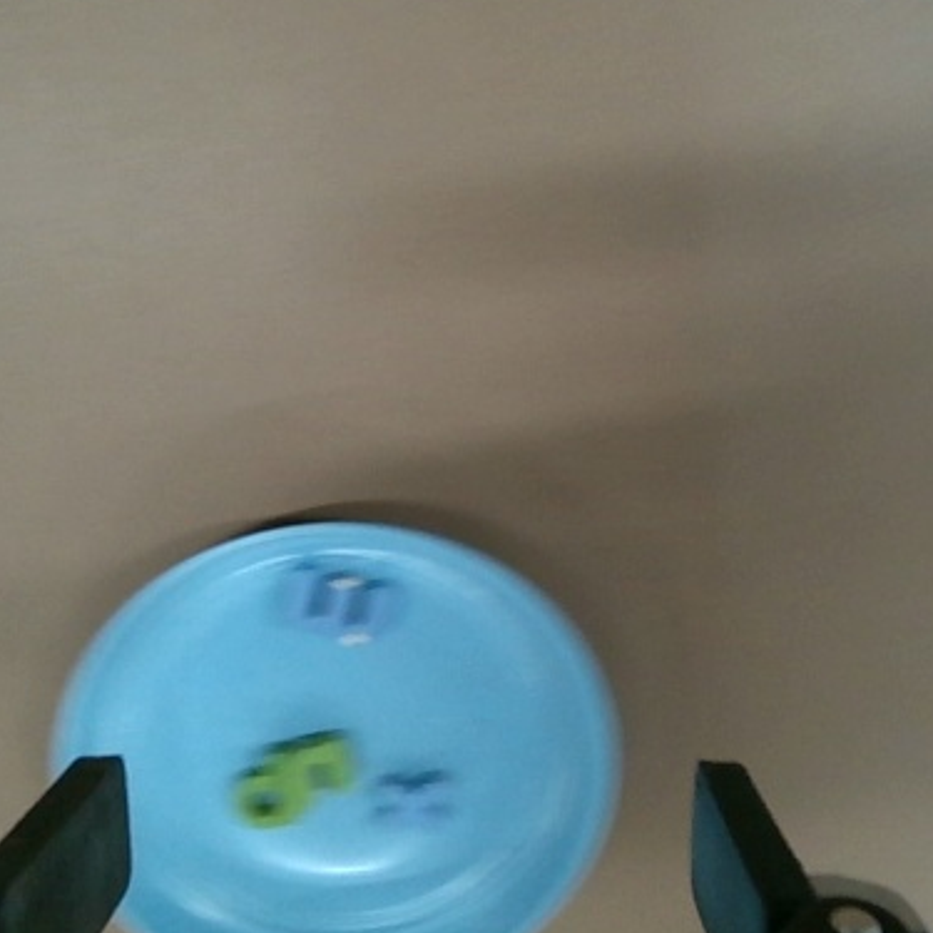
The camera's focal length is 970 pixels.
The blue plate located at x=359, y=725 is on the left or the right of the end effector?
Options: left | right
left

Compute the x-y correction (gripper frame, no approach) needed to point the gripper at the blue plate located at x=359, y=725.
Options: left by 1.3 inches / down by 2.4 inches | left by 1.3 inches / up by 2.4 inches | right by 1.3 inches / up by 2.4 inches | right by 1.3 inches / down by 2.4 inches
left by 1.3 inches / down by 2.4 inches

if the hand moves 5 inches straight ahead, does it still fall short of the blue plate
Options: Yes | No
Yes

